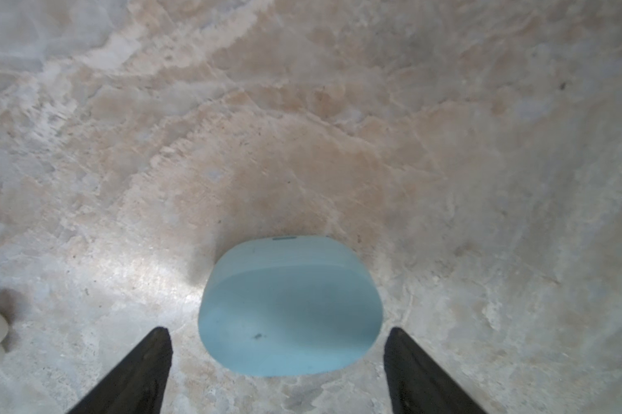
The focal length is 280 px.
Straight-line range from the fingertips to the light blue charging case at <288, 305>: 2 cm.
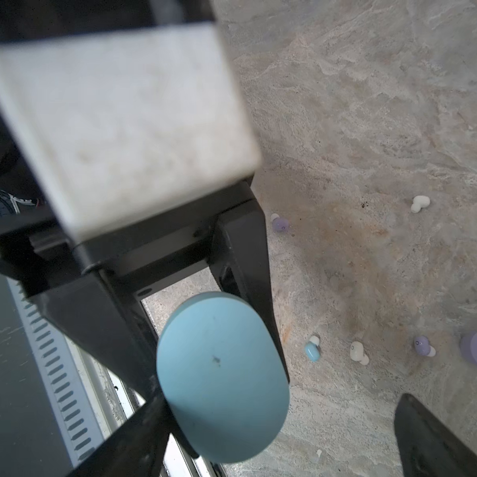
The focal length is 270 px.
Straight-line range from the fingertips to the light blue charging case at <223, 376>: 2 cm.
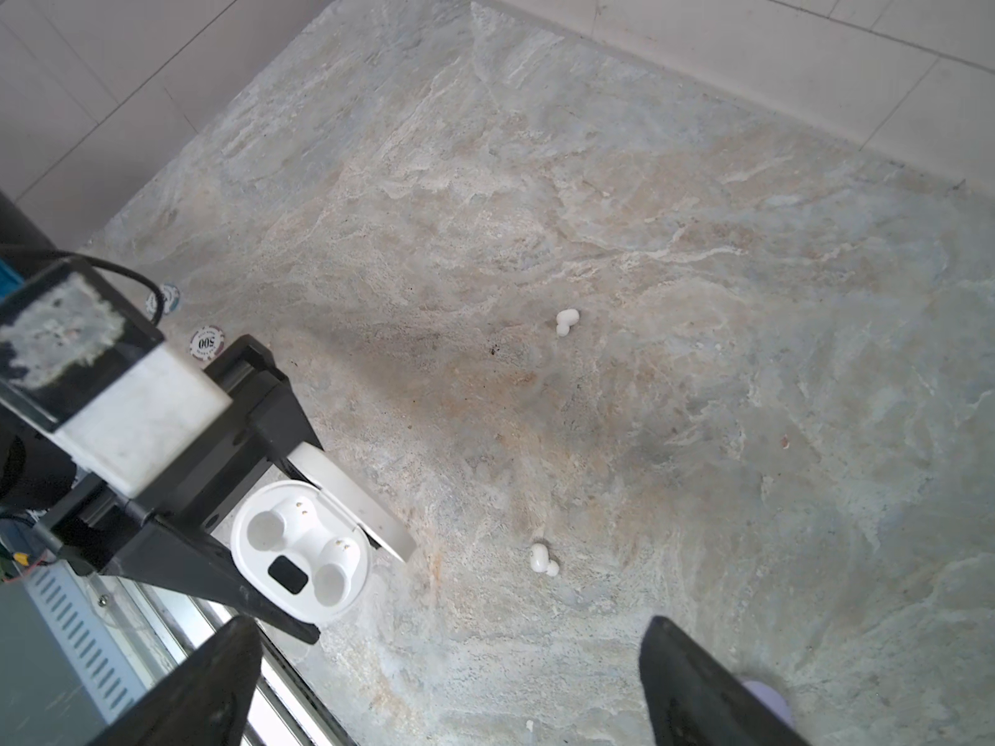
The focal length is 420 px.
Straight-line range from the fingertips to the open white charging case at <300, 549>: 9 cm.
